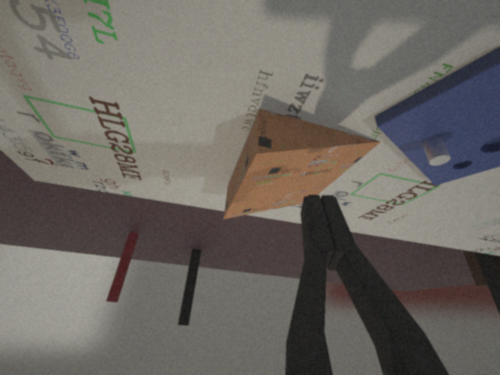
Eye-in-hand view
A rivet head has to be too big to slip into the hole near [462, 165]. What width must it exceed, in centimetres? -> 1.0cm.
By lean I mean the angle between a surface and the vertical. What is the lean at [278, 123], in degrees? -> 0°.
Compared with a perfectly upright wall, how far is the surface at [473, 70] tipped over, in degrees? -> 1°.
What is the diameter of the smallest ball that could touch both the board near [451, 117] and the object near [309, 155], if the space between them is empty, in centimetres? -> 0.7cm.
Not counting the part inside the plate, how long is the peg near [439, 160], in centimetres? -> 1.4cm.
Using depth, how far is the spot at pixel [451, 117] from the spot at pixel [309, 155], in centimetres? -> 7.4cm.
